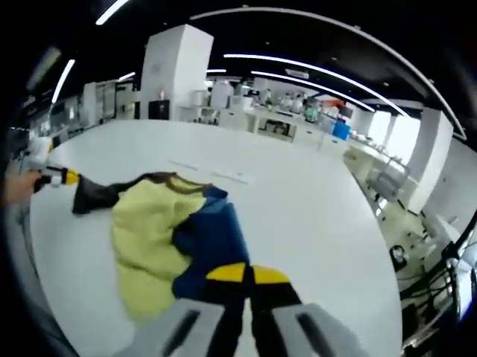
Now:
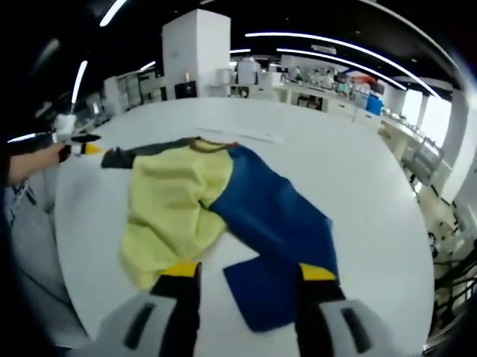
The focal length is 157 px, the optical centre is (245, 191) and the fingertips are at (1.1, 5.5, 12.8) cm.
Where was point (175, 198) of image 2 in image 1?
[157, 239]
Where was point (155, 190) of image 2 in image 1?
[138, 232]
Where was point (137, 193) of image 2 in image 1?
[121, 234]
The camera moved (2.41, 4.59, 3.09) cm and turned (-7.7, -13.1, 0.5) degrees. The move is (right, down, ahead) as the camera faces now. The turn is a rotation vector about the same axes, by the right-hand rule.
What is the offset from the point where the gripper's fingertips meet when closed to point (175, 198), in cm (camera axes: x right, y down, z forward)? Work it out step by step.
Match in image 1: (157, 239)
Lens distortion: too large to triangulate
Depth ≈ 21.7 cm
Right of the camera ≈ -10.4 cm
Down from the camera ≈ 1.1 cm
Offset = (right, down, depth) − fingertips = (-10.4, 1.1, 21.7) − (1.1, 5.5, 12.8) = (-11.5, -4.4, 8.9) cm
Between the fingers? no
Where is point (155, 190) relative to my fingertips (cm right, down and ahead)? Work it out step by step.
Match in image 1: (138, 232)
Lens distortion: too large to triangulate
Depth ≈ 25.5 cm
Right of the camera ≈ -16.5 cm
Down from the camera ≈ -0.3 cm
Offset = (right, down, depth) − fingertips = (-16.5, -0.3, 25.5) − (1.1, 5.5, 12.8) = (-17.6, -5.8, 12.7) cm
Between the fingers? no
